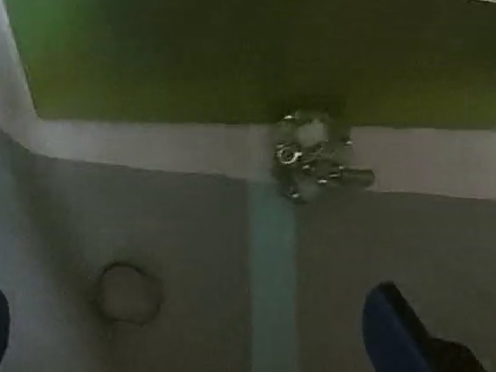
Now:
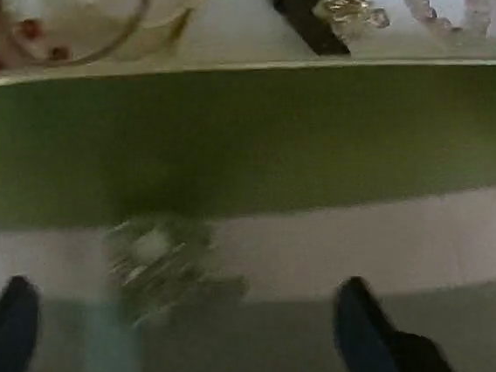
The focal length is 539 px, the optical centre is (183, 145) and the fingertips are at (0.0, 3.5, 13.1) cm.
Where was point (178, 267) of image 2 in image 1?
[327, 154]
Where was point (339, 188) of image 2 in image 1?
[442, 109]
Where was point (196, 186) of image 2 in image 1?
[334, 96]
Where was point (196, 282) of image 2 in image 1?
[338, 169]
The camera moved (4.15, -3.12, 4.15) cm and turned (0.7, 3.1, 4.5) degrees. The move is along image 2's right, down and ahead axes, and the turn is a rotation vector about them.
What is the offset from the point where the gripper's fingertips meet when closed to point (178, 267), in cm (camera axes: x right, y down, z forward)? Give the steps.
Same point in image 1: (327, 154)
Lens distortion: small
Corrected for the turn = (327, 154) rotated by (-0.7, -3.1, -4.5) degrees = (297, 150)
Shift in x = 297 - 178 = 119 px
Pixels from centre = 297 - 183 = 114 px
Depth = (focal length * move right - pixels from centre * move ahead) / shift = (539 * 4.15 - 114 * 4.15) / 119 = (2236.85 - 473.1) / 119 = 1763.75 / 119 = 14.8 cm
Right of the camera = (x - centre x) * depth / focal length = (178 - 183) * 14.8 / 539 = -0.1 cm
Down from the camera = (y - centre y) * depth / focal length = (267 - 145) * 14.8 / 539 = 3.3 cm
Offset = (right, down, depth) - fingertips = (-0.1, 3.3, 14.8) - (0.0, 3.5, 13.1) = (-0.1, -0.2, 1.7) cm
Between the fingers? no
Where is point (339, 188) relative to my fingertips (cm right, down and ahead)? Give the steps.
Same point in image 1: (442, 109)
Lens distortion: too large to triangulate
Depth by eye: about 14.9 cm
Right of the camera = (x - centre x) * depth / focal length = (339 - 183) * 14.9 / 539 = 4.3 cm
Down from the camera = (y - centre y) * depth / focal length = (188 - 145) * 14.9 / 539 = 1.2 cm
Offset = (right, down, depth) - fingertips = (4.3, 1.2, 14.9) - (0.0, 3.5, 13.1) = (4.3, -2.3, 1.8) cm
Between the fingers? no
